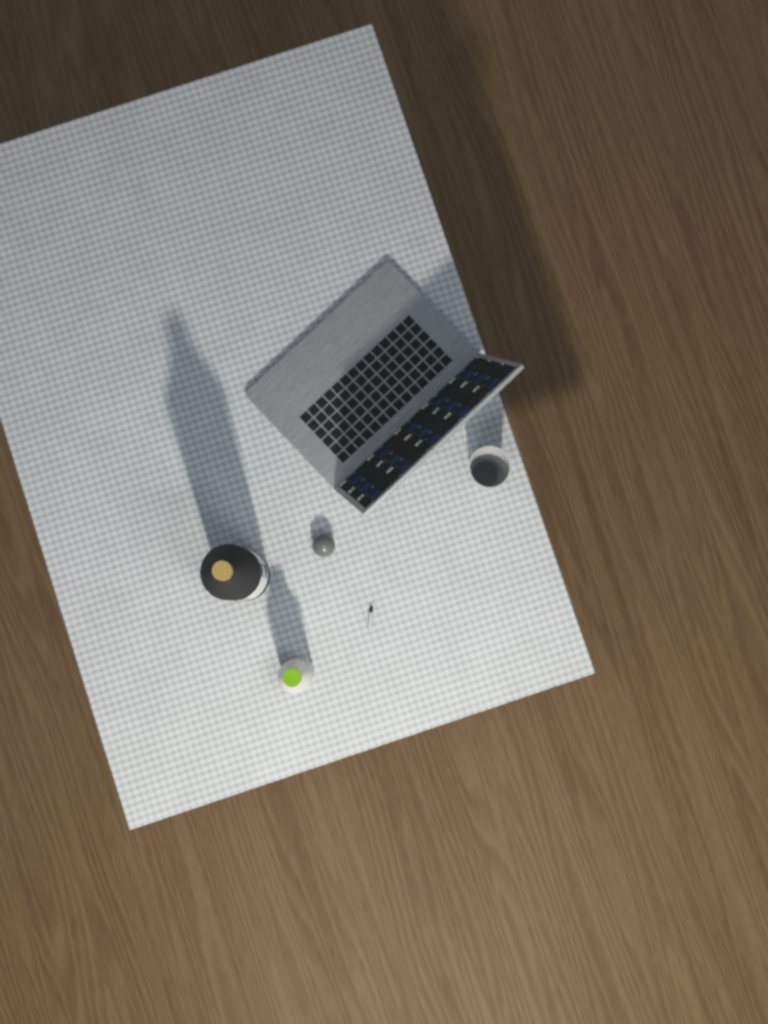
Query: Relative to the bottle at [234, 573], how far back does the spot at [311, 411] sit?
Result: around 0.29 m
Query: What depth does the camera see the cup at [489, 467] at?
Result: around 2.22 m
Query: Which is at less depth: the spot at [409, 953] or the spot at [368, 318]?
Result: the spot at [368, 318]
Query: Where along the depth axis is the ball at [323, 545], counting from the camera?
Result: around 2.17 m
Query: Give me the depth of the spot at [373, 329].
Result: around 2.23 m
Query: the spot at [478, 294] further from lens than the spot at [371, 582]
Result: yes
Query: Tell me if the spot at [358, 330] is beyond 1.1 m from the camera.
Result: yes
